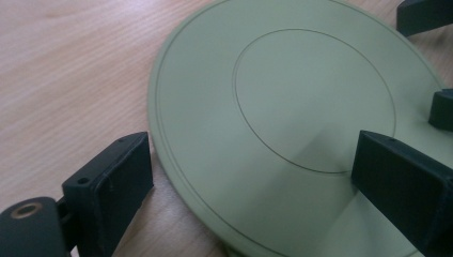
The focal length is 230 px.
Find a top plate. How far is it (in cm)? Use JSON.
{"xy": [282, 74], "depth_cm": 10.5}
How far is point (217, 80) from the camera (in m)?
0.111
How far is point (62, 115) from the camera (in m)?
0.107
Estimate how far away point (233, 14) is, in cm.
13.1
